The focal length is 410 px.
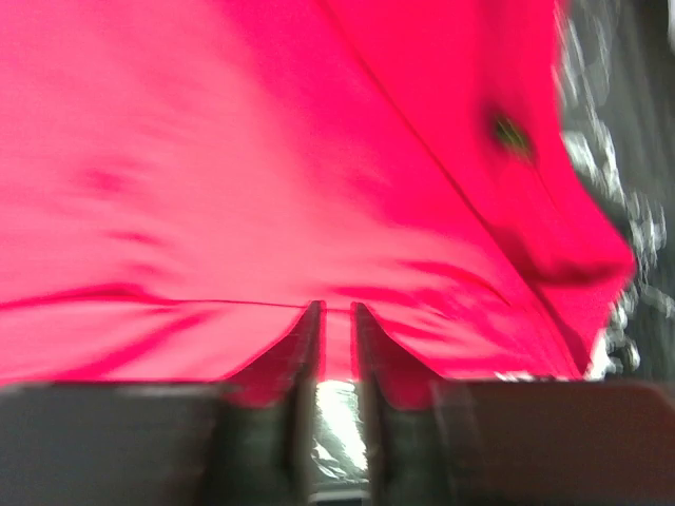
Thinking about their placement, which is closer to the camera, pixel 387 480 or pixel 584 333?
pixel 387 480

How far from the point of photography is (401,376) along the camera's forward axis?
0.083 m

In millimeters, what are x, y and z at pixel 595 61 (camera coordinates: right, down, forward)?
(96, -74, 154)

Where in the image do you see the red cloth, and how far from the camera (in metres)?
(265, 158), 0.198 metres

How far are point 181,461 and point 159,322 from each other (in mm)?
262

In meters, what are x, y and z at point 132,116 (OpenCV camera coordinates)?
(-0.103, -0.069, 0.201)

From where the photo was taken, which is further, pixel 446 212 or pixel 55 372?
pixel 55 372

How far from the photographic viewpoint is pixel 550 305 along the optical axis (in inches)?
7.93

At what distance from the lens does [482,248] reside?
19.8 cm

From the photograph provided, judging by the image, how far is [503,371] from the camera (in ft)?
0.773

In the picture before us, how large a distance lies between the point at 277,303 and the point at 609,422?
219mm

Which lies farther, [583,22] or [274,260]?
[274,260]

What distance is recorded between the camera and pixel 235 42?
17.4 centimetres

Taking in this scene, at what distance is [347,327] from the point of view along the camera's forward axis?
24.3 cm

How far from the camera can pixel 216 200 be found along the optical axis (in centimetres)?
21.5

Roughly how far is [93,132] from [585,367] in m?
0.284

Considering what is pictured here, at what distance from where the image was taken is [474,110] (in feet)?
0.553

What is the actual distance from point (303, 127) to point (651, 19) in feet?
0.445
